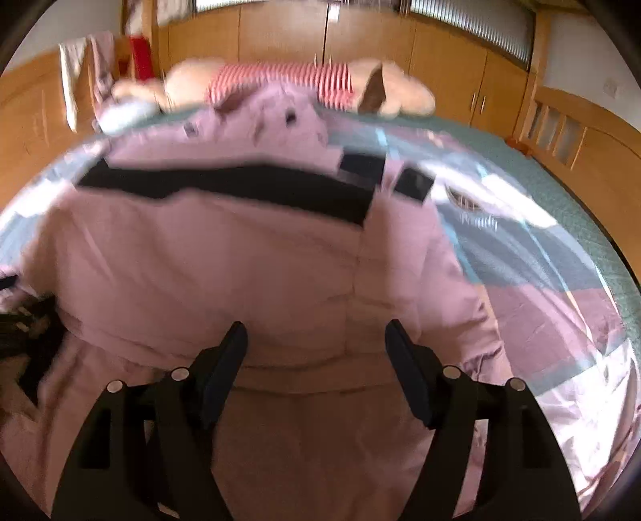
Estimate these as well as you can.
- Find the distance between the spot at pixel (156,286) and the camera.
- Roughly 129 mm from the viewpoint.
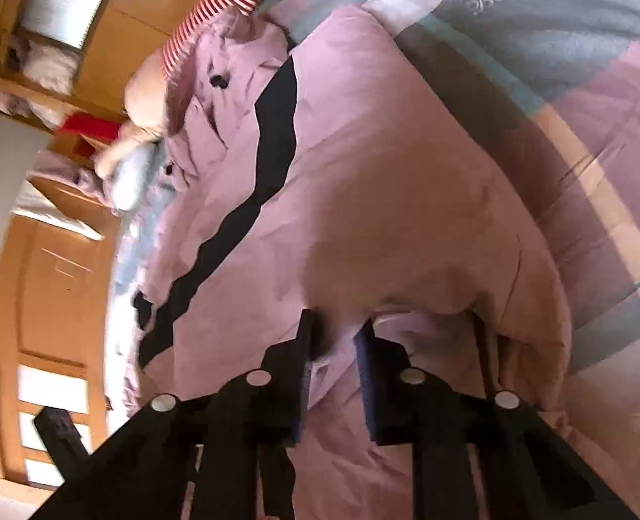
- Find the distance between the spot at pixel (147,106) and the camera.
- Roughly 797 mm from the viewpoint.
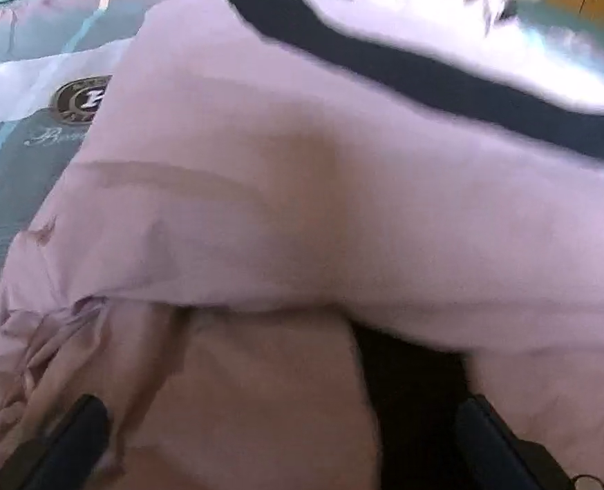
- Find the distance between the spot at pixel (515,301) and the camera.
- Roughly 142 mm from the viewpoint.
